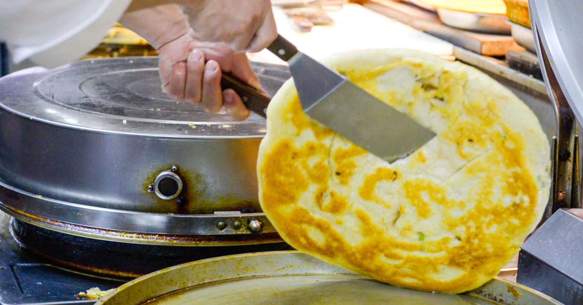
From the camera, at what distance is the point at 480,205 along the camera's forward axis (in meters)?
1.12

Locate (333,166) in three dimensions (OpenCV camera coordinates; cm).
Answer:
(8, 3, 116)

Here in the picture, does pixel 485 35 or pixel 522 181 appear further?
pixel 485 35

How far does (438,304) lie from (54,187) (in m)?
0.97

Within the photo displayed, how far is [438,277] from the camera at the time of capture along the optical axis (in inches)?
47.0

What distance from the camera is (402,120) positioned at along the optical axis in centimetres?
111

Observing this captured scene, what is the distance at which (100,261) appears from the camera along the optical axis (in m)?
1.61

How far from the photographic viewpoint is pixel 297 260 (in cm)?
131

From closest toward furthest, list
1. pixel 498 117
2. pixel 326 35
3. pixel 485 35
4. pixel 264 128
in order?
pixel 498 117 → pixel 264 128 → pixel 485 35 → pixel 326 35

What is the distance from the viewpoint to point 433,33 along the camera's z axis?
3845 millimetres

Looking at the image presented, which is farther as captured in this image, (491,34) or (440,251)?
(491,34)

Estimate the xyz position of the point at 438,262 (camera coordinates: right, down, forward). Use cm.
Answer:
(28, 21, 118)

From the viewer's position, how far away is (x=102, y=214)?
1487 millimetres

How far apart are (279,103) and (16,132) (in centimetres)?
84

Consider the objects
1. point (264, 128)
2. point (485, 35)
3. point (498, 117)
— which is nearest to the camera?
point (498, 117)

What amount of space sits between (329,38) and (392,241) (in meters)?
2.85

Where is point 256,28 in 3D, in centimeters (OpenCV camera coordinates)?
(-7, -24, 123)

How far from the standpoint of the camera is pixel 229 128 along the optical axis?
153 centimetres

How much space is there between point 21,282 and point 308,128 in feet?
2.92

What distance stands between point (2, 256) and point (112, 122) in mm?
514

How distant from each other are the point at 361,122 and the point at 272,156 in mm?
172

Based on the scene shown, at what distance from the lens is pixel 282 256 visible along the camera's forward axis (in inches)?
51.1

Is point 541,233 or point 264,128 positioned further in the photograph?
point 264,128
